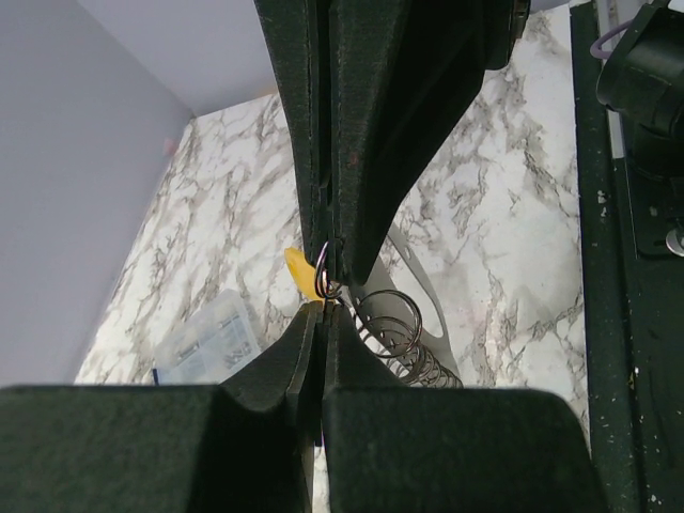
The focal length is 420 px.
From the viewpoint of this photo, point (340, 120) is 0.10 metres away.
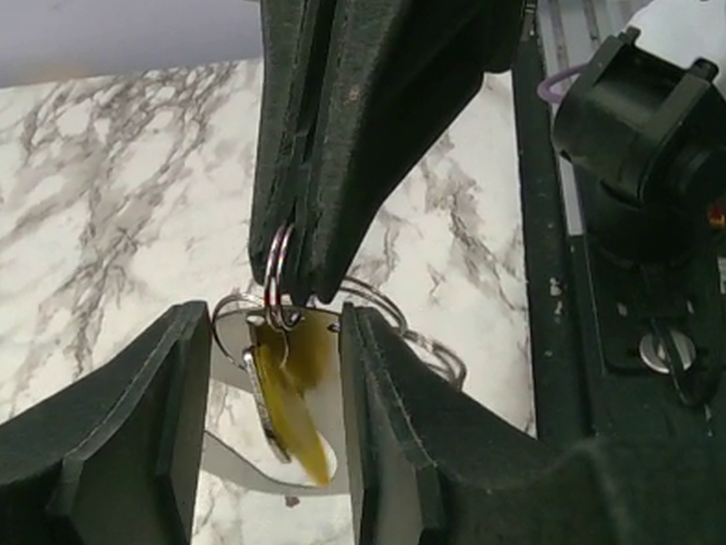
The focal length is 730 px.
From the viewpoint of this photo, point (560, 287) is 0.50 metres away.
